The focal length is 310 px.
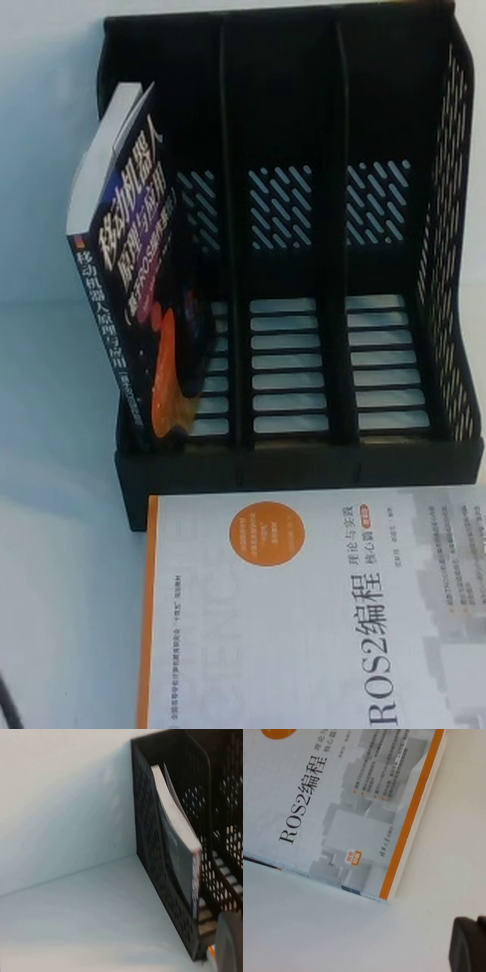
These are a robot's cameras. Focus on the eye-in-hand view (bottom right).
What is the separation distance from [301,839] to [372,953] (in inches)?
5.45

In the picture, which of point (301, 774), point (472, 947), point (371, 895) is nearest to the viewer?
point (472, 947)

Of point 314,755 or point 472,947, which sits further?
point 314,755

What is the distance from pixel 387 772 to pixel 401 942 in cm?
17.4

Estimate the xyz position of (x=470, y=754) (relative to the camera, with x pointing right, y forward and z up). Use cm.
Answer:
(11.9, 35.7, 10.7)

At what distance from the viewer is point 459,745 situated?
362mm

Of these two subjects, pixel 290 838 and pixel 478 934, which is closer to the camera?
pixel 478 934

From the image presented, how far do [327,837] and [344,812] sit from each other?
0.104ft

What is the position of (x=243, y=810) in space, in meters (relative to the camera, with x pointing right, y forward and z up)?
(-0.133, 0.336, 0.044)

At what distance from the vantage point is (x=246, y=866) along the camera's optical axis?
36.2 cm

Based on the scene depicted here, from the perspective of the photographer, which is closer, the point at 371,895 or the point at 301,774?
the point at 371,895

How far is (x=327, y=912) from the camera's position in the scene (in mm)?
332

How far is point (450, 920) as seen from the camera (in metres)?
0.311

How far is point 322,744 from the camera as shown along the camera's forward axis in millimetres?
338

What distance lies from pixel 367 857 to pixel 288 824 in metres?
0.093

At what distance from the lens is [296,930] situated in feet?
1.090

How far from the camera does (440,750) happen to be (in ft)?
1.070

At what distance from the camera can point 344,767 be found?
326 mm

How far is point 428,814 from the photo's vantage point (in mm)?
345

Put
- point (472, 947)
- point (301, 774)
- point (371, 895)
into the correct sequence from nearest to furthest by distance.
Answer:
point (472, 947), point (371, 895), point (301, 774)

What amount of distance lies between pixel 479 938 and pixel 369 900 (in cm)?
23.5

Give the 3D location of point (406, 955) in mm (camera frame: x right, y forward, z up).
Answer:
(42, 308, -105)

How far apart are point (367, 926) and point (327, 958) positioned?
5.3cm
